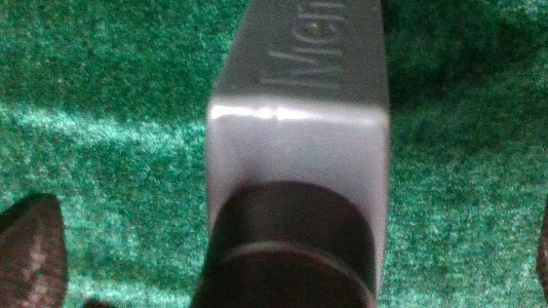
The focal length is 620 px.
How far into the scene is the bottle at pixel (307, 41), counting from the camera?
About 128 millimeters
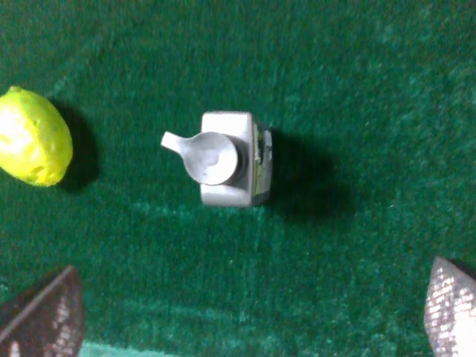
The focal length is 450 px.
How far into the scene is the bottle at pixel (229, 158), counting from the camera?
About 254 millimeters
